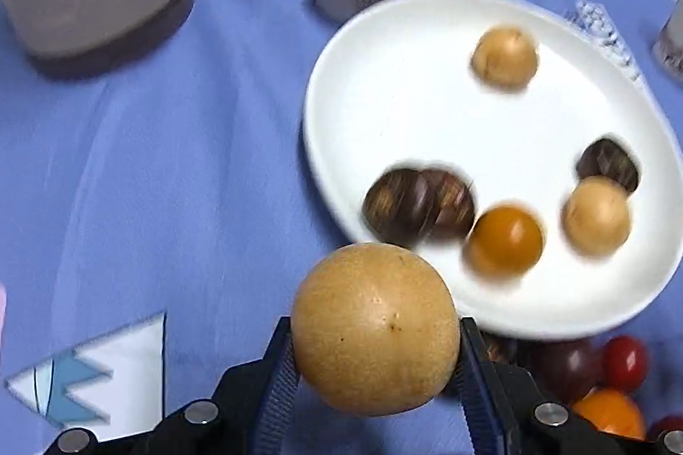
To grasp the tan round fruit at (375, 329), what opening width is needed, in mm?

42

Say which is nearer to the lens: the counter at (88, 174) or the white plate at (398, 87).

counter

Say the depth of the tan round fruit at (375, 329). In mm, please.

101

